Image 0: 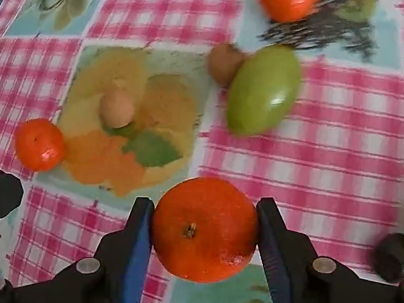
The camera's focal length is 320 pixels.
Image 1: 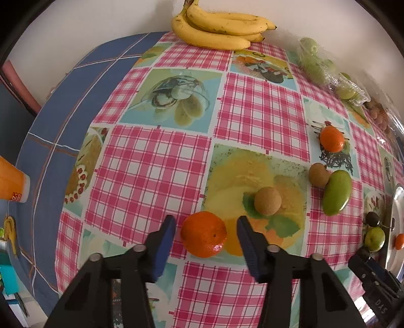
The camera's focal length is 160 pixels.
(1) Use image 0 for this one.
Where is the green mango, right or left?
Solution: Right
